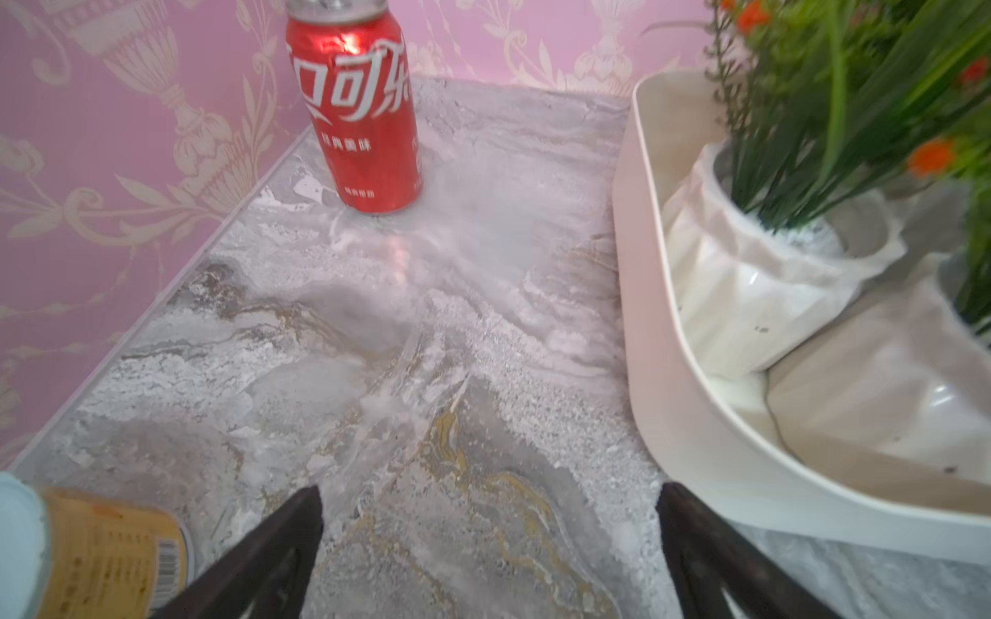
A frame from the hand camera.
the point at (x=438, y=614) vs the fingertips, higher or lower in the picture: Lower
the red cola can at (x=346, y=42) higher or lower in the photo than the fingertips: Higher
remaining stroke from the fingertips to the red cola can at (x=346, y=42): 15 centimeters
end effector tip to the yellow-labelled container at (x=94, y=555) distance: 12 centimeters
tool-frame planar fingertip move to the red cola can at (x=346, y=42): Left 7 centimeters / up 12 centimeters
